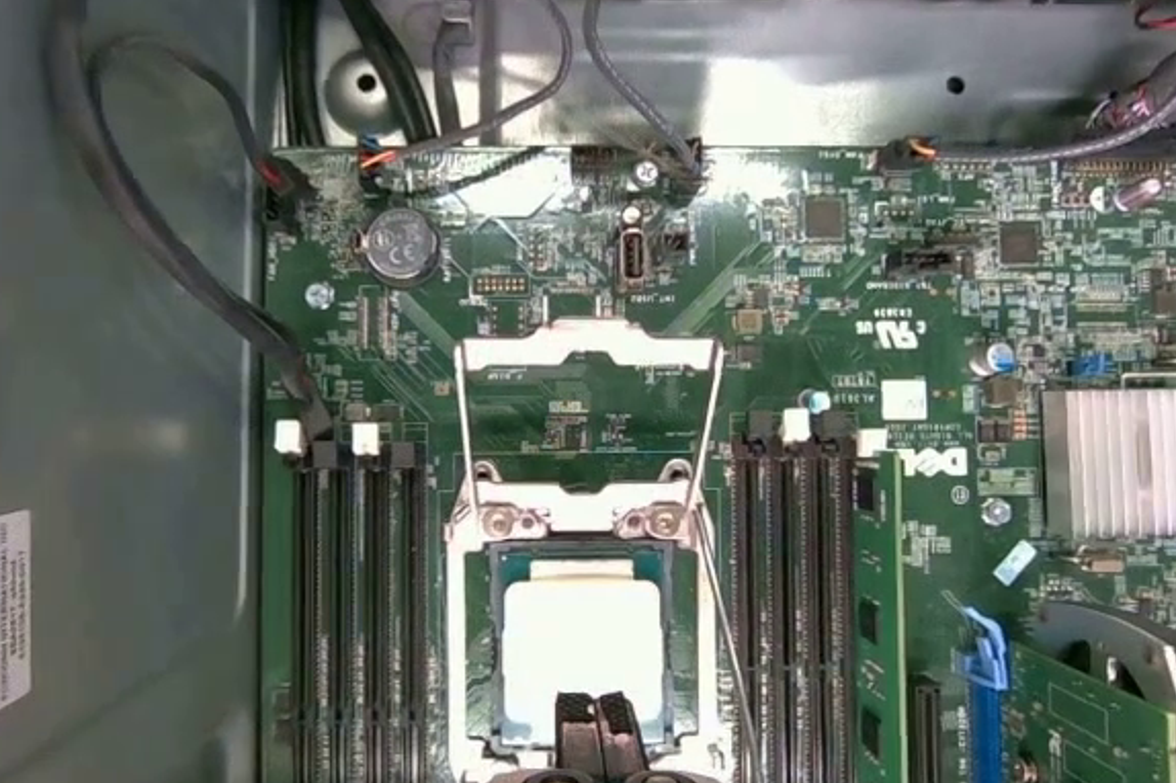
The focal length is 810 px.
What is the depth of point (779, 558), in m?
0.227
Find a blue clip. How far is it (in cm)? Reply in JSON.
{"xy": [982, 650], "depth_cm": 22.0}
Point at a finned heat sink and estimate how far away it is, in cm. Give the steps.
Position in the image: (1129, 462)
Edges: (1128, 390), (1130, 538)
Size in the image = sqrt((1130 - 1128)**2 + (538 - 390)**2) = 148 px
Real size ~ 4.1 cm
Depth = focal length * real size / size in the image = 810 * 4.1 / 148 = 22.4 cm
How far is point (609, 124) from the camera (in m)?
0.250
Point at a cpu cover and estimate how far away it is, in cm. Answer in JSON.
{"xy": [593, 339], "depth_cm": 18.0}
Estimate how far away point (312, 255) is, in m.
0.234
